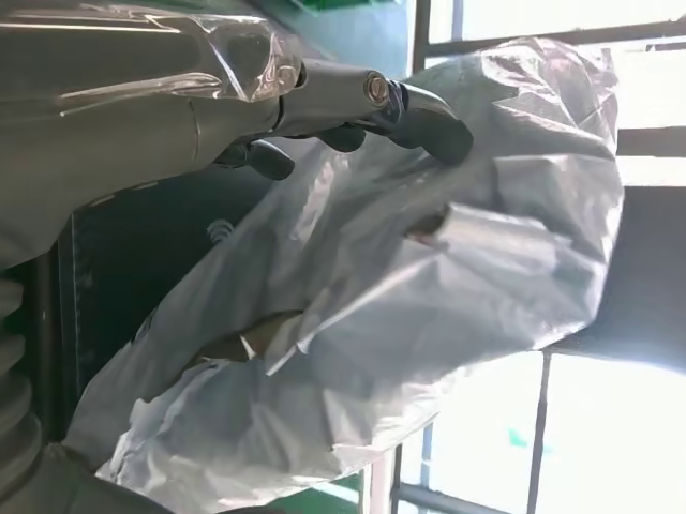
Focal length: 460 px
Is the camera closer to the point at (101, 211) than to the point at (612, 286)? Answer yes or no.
yes

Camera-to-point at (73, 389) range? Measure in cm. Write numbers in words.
twenty-nine centimetres

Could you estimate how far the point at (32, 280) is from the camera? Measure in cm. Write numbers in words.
twenty-seven centimetres

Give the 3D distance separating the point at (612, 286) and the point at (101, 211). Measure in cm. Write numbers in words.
forty-four centimetres

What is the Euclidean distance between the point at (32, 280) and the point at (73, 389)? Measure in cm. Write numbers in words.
eight centimetres

